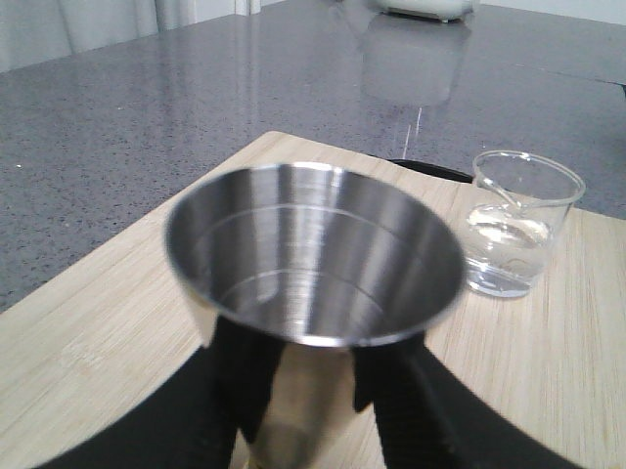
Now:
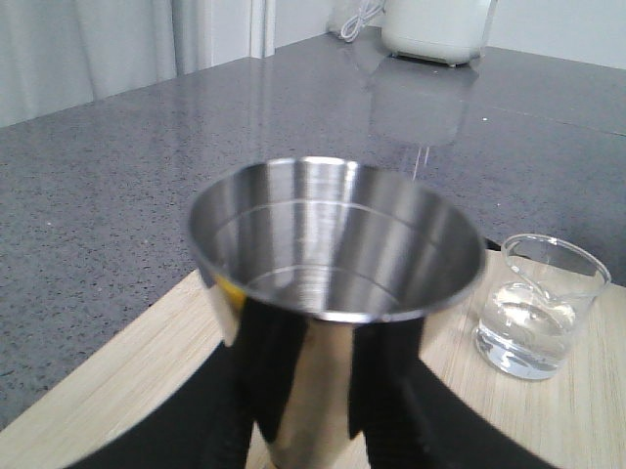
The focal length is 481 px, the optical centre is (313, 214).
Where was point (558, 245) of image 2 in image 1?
[531, 161]
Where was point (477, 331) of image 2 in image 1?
hidden
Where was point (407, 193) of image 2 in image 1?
moved
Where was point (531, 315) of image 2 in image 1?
[506, 234]
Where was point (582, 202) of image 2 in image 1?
[570, 144]
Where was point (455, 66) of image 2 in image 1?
[447, 22]
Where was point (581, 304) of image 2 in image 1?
[554, 215]
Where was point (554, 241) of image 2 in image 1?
[526, 157]
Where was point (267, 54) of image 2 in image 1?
[253, 11]
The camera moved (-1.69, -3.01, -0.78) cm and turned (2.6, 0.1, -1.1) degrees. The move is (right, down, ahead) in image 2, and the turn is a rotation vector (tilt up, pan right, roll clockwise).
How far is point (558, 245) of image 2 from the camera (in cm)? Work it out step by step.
Match in image 1: (531, 161)
Lens distortion: small
With the camera's turn undone = (531, 161) rotated by (-2.6, -0.1, 1.1) degrees = (530, 187)
Disparity in y = 187 - 245 = -58 px
Pixels from centre = 187 - 214 = -27 px
Depth = (focal length * move down - pixels from centre * move ahead) / disparity = (481 * (-3.01) - (-27) * (-0.78)) / (-58) = (-1447.81 - 21.06) / (-58) = -1468.87 / (-58) = 25.3 cm
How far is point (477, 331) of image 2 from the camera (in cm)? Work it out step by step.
Match in image 1: hidden, so can't triangulate
Estimated depth ~ 27.9 cm
